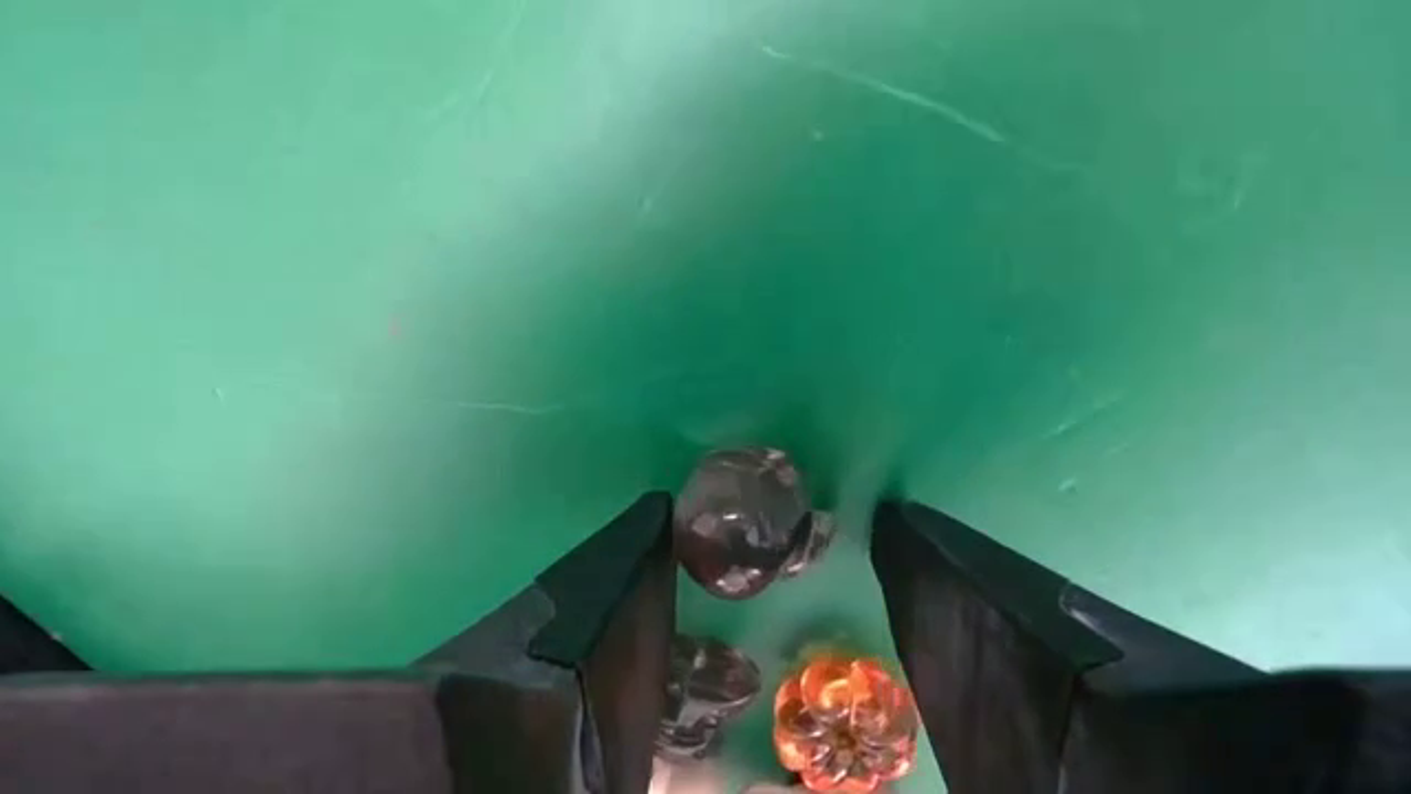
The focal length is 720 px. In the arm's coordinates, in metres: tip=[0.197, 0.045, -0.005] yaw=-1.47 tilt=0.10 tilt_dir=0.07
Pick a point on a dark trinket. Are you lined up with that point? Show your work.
Dark trinket: at (744, 523)
Spot straight below the gripper: (778, 528)
Error right in the image ≈ -0.006 m
Error up in the image ≈ 0.008 m
Image right, in the arm's axes = (cos(yaw), sin(yaw)) = (cos(-1.47), sin(-1.47)) = (0.101, -0.995)
Image up, in the arm's axes = (-sin(yaw), cos(yaw)) = (0.995, 0.101)
Move = error right × image right + error up × image up = -0.006 × (0.101, -0.995) + 0.008 × (0.995, 0.101) = (0.007, 0.007) m
New position = tip + move = (0.197, 0.045) + (0.007, 0.007) = (0.204, 0.052) m
Distance to move = √(0.007² + 0.007²) = 0.010 m
Lined up (within 0.02 m)? 0.010 < 0.02, so yes
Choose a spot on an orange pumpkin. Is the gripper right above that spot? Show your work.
Orange pumpkin: at (843, 715)
Spot straight below the gripper: (778, 528)
Error right in the image ≈ 0.010 m
Error up in the image ≈ -0.029 m
Image right, in the arm's axes = (cos(yaw), sin(yaw)) = (cos(-1.47), sin(-1.47)) = (0.101, -0.995)
Image up, in the arm's axes = (-sin(yaw), cos(yaw)) = (0.995, 0.101)
Move = error right × image right + error up × image up = 0.010 × (0.101, -0.995) + (-0.029) × (0.995, 0.101) = (-0.028, -0.013) m
New position = tip + move = (0.197, 0.045) + (-0.028, -0.013) = (0.169, 0.032) m
Distance to move = √((-0.028)² + (-0.013)²) = 0.031 m
Lined up (within 0.02 m)? 0.031 ≥ 0.02, so no
